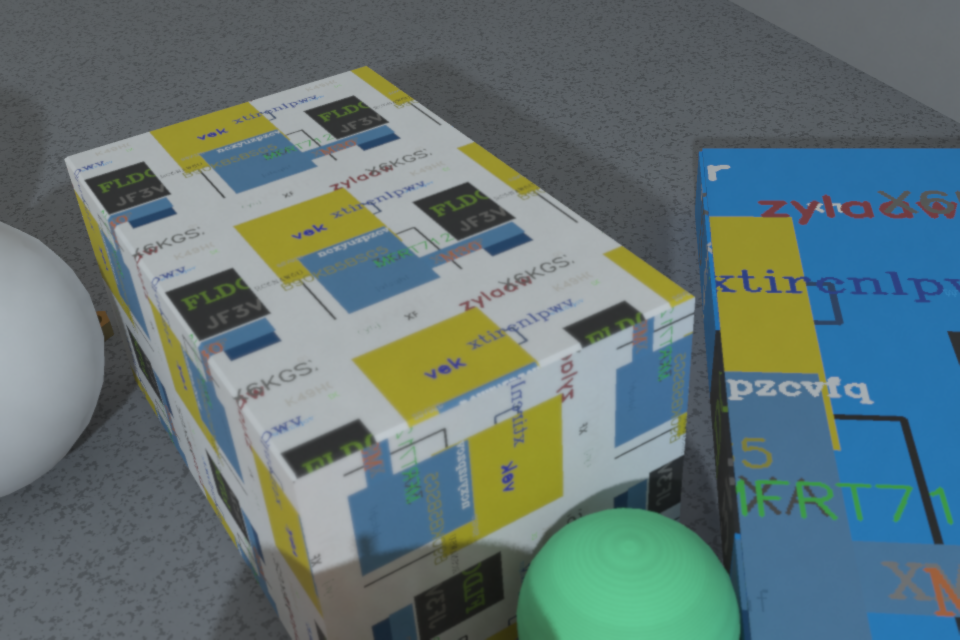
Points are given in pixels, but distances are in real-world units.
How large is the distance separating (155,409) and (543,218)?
0.392 ft

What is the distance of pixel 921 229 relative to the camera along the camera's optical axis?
292mm

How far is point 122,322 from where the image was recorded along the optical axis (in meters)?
0.274

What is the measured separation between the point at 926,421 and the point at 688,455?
0.177 feet

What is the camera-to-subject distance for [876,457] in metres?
0.227

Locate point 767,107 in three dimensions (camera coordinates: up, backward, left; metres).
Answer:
(0.077, -0.401, -0.104)

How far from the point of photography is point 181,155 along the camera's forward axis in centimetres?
25.3

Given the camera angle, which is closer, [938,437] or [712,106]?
[938,437]

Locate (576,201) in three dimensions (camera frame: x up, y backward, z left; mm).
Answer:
(38, -357, -31)

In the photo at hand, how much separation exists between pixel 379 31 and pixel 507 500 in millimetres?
325

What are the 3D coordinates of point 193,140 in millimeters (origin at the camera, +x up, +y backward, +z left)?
(42, -258, 67)

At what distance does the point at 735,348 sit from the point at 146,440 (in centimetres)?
14.6

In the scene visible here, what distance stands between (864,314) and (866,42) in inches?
7.41

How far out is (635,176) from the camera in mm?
368

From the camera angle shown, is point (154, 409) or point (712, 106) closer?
point (154, 409)

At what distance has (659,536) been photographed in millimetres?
192

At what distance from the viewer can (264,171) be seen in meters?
0.244

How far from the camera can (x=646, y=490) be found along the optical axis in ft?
0.727

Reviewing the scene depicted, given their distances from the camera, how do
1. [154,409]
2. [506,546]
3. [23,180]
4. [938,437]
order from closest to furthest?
[506,546]
[938,437]
[154,409]
[23,180]

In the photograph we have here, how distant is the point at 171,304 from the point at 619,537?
9.2 cm

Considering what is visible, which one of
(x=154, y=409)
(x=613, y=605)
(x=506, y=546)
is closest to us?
(x=613, y=605)

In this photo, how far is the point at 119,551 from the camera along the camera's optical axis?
24.8cm

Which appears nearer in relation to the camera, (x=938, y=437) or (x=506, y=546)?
(x=506, y=546)
